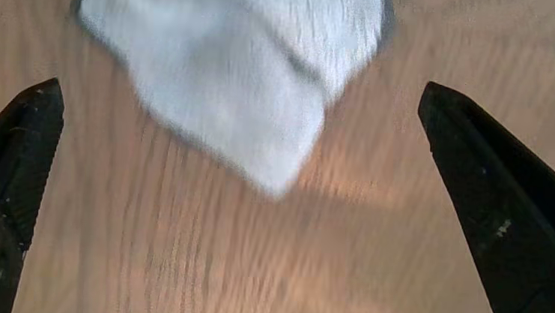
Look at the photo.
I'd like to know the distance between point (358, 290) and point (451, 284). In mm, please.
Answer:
Around 52 mm.
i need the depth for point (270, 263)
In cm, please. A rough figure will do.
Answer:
Approximately 29 cm.
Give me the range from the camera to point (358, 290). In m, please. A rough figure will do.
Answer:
Roughly 0.30 m from the viewpoint.
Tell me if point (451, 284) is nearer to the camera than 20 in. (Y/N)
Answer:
Y
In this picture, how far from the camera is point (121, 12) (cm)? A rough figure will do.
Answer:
Depth: 19 cm.
